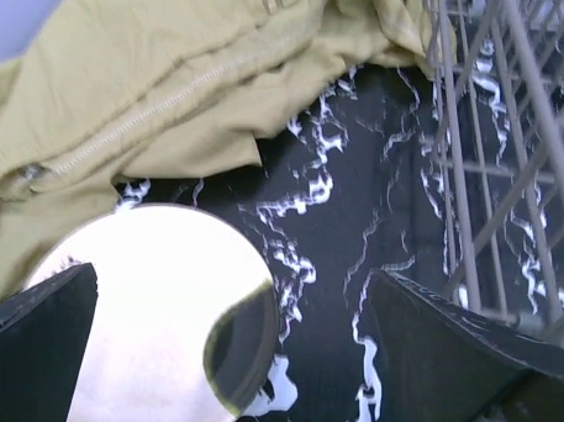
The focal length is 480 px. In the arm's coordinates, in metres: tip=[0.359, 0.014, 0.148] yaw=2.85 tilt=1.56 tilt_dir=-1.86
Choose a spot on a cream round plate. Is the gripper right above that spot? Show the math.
Cream round plate: pixel (178, 358)
Spot straight below the gripper: (243, 413)
Offset right in the picture ≈ -0.037 m
Offset up in the picture ≈ 0.034 m
Picture right, in the arm's axes = (cos(yaw), sin(yaw)) = (cos(2.85), sin(2.85)) = (-0.958, 0.287)
Picture up, in the arm's axes = (-sin(yaw), cos(yaw)) = (-0.287, -0.958)
Move = offset right * picture right + offset up * picture up = -0.037 * (-0.958, 0.287) + 0.034 * (-0.287, -0.958) = (0.026, -0.043) m
Goal = tip + move = (0.359, 0.014) + (0.026, -0.043) = (0.385, -0.029) m
Length of the move = sqrt(0.026^2 + (-0.043)^2) = 0.050 m
Lined up (within 0.02 m)? 0.050 >= 0.02, so no
